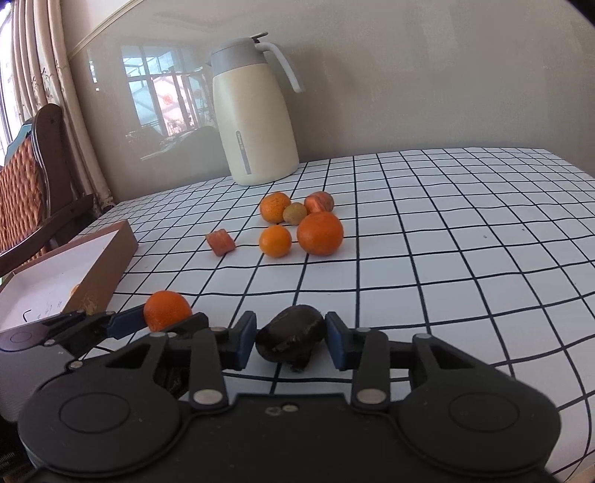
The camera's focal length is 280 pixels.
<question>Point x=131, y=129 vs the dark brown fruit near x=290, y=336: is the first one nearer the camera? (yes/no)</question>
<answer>No</answer>
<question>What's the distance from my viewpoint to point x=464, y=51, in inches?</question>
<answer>14.3 in</answer>
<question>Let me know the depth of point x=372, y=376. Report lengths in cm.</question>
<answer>6.5 cm</answer>
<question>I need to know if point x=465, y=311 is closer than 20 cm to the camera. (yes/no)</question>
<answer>Yes</answer>
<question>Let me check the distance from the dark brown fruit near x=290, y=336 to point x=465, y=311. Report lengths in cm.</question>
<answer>12.1 cm</answer>
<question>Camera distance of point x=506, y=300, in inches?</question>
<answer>5.9 in</answer>
